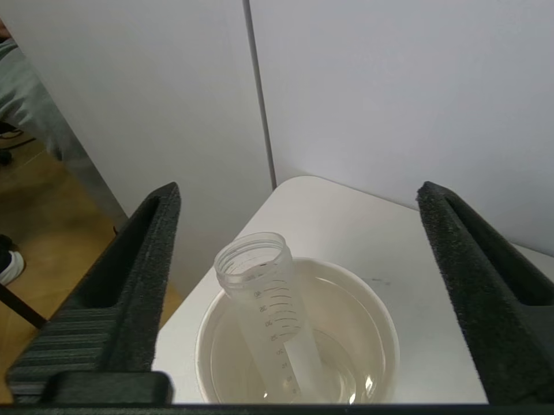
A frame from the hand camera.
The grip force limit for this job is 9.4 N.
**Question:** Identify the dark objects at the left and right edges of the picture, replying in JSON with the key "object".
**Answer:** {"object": "gripper fingers"}

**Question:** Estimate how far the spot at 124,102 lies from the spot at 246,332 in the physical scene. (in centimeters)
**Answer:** 40.1

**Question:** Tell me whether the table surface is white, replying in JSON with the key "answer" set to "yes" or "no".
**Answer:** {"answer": "yes"}

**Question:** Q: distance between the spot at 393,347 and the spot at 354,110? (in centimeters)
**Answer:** 18.6

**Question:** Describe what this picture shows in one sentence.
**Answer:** A clear plastic tube with graduation marks leans in a whitish bowl on a white table beside pale partition panels, with dark gripper fingers on both sides of the view.

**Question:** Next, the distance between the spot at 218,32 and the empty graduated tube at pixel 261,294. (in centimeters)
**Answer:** 23.0

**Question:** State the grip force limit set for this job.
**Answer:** The grip force limit is 9.4 N.

